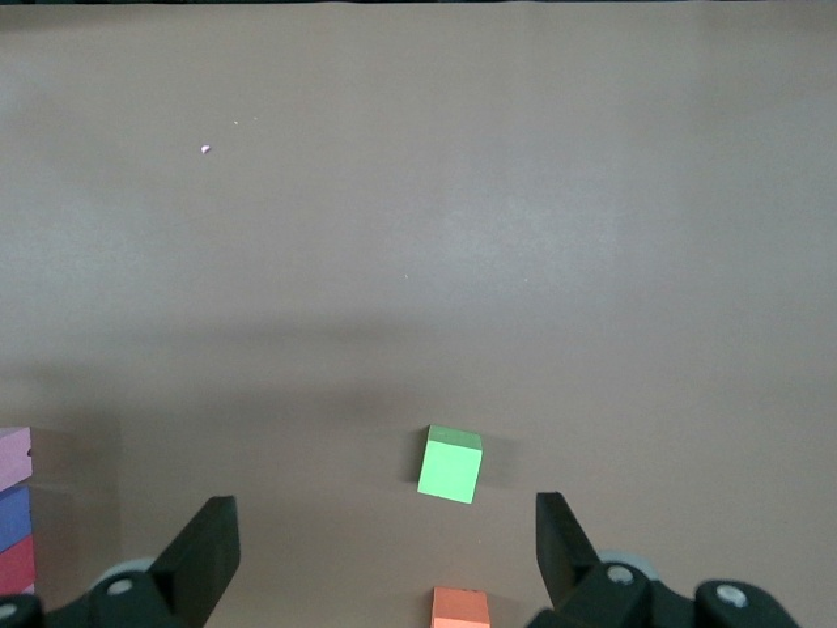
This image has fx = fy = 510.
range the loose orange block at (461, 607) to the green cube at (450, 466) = 17.9 centimeters
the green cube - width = 6.2 centimeters
